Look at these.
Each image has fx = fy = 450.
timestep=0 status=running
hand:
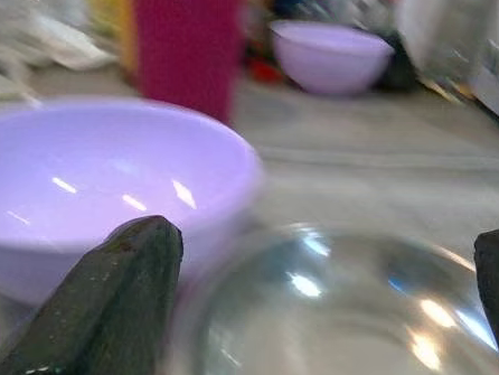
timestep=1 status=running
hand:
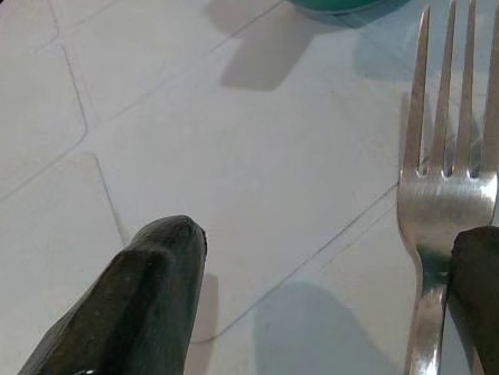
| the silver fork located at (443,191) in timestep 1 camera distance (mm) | 105 |
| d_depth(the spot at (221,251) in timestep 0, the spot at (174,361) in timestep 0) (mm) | 43 |
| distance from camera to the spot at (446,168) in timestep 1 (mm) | 111 |
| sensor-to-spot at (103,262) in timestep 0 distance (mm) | 74 |
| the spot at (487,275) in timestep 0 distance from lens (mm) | 93 |
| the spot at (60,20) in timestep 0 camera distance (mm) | 664 |
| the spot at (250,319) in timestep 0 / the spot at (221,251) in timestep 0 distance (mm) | 32 |
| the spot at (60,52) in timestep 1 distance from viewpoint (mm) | 233 |
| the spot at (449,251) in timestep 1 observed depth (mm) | 97 |
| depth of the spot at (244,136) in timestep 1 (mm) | 149 |
